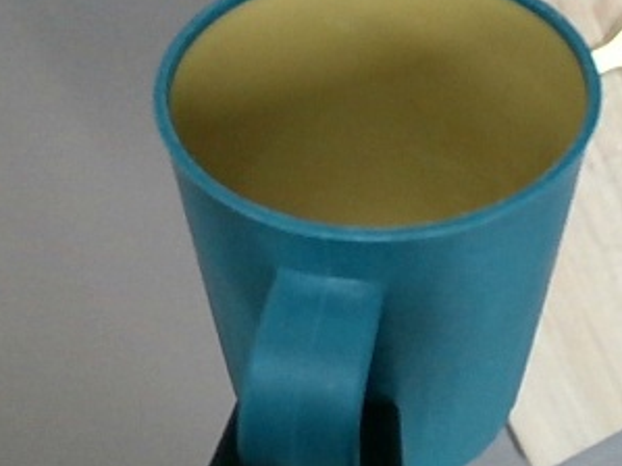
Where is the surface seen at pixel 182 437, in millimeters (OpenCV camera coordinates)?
(-69, 111, 452)

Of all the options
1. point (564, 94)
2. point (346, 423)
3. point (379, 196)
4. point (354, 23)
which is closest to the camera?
point (346, 423)

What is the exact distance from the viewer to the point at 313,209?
19.5 centimetres

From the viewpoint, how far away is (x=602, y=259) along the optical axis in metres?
0.433

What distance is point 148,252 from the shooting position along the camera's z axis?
434 mm

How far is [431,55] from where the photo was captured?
0.553 ft

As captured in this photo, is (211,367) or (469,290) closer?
(469,290)

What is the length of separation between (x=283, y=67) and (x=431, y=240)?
66 mm

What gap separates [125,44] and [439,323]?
325mm

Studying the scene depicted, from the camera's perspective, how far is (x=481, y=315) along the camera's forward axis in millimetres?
136

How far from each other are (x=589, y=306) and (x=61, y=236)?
0.937 feet

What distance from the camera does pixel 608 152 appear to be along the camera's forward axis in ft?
1.387

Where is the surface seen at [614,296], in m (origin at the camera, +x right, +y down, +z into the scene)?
(0.168, 0.035, 0.438)

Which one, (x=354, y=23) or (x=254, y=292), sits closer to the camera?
(x=254, y=292)

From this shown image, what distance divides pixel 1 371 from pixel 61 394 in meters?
0.033

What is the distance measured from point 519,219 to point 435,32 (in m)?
0.058

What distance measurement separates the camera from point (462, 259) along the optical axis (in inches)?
4.85

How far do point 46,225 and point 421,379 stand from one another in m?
0.326

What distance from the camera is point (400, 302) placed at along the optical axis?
12.8 cm

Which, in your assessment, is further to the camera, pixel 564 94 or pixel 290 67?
pixel 290 67

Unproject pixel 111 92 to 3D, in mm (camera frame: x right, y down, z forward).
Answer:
(-102, -73, 420)

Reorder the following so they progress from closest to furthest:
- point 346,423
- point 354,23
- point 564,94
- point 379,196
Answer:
1. point 346,423
2. point 564,94
3. point 354,23
4. point 379,196

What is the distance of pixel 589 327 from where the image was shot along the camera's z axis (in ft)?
1.443
